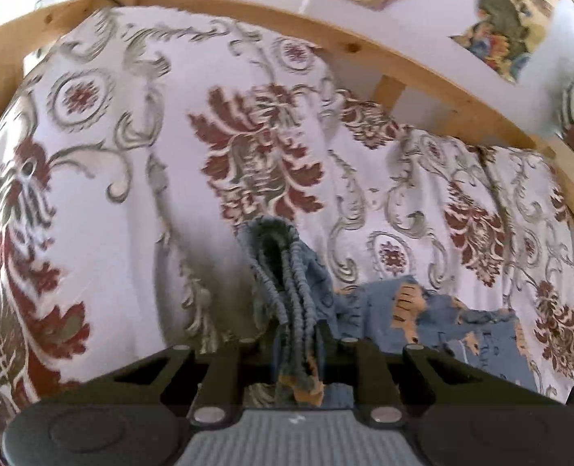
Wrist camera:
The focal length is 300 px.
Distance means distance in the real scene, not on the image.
Pixel 119,282 and pixel 400,193 are thirty-eight centimetres apart.
Pixel 400,193 and pixel 119,282 differ in depth, and the closer of them is pixel 119,282.
Pixel 285,110 and pixel 178,246 sit about twenty-one centimetres from each other.
Between pixel 392,299 and pixel 178,246, the lens is nearest to pixel 178,246.
